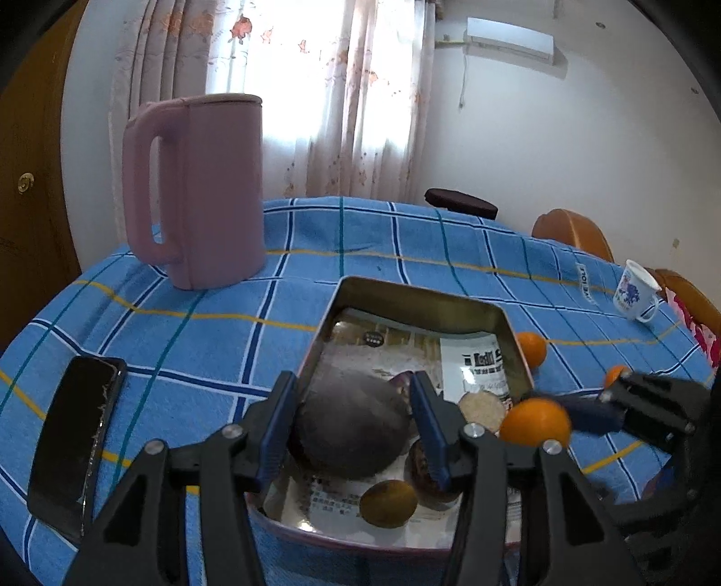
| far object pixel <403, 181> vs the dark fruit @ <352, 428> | Pixel <403, 181> |
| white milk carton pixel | Not in frame |
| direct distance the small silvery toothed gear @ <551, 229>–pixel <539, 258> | Not in the image |
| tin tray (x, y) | <504, 336> |
